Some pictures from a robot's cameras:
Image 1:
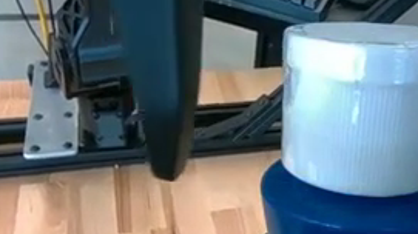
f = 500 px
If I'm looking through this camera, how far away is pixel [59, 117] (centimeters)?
57 cm.

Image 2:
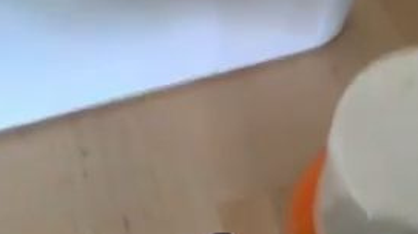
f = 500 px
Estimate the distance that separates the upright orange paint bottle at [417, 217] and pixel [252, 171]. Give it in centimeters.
11 cm.

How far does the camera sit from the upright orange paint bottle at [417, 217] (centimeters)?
5 cm.

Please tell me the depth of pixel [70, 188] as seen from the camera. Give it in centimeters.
16 cm.

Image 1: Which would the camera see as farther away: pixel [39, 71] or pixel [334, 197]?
Pixel [39, 71].

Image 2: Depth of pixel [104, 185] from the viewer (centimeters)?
16 cm.

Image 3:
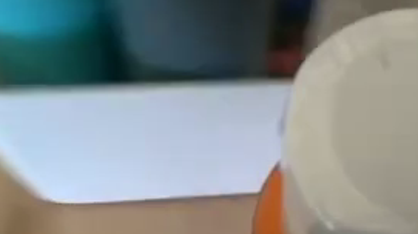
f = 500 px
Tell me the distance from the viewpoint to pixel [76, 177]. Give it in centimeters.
19 cm.

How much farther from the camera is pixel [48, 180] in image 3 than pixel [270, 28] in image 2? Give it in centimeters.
3 cm.

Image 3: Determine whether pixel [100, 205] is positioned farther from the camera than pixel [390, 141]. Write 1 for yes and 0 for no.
1

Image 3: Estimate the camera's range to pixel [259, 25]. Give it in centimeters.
15 cm.

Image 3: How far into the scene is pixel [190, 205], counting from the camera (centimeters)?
22 cm.

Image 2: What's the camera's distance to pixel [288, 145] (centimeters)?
16 cm.

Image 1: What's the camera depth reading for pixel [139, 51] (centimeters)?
8 cm.

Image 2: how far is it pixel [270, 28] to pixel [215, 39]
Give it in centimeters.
2 cm.

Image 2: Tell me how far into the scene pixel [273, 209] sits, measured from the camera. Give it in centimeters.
15 cm.

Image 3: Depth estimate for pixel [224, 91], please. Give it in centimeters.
15 cm.

